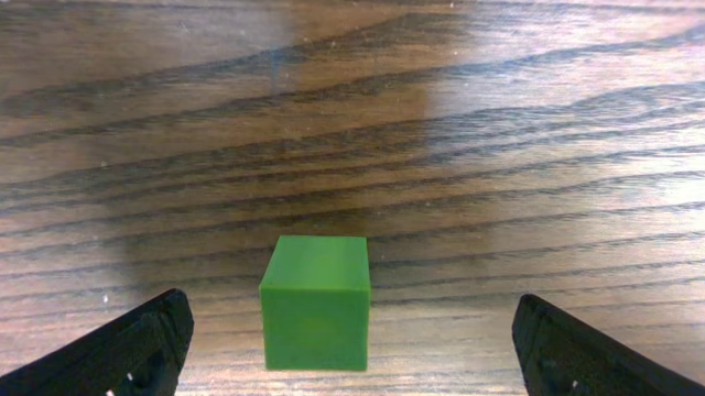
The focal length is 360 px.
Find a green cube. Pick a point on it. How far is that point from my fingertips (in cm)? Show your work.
Where the fingertips would meet: at (351, 312), depth ≈ 9.9 cm
Green cube: at (316, 303), depth ≈ 8.4 cm
Forward = object depth − fingertip depth = 8.4 − 9.9 = -1.5 cm
Right of the fingertips ≈ -0.8 cm
Down from the fingertips ≈ -0.7 cm
Distance = √(forward² + right² + down²) = √((-1.5)² + (-0.8)² + (-0.7)²) = 1.8 cm
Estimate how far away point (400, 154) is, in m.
0.100
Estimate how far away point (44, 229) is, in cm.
10.7
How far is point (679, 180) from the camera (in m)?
0.103
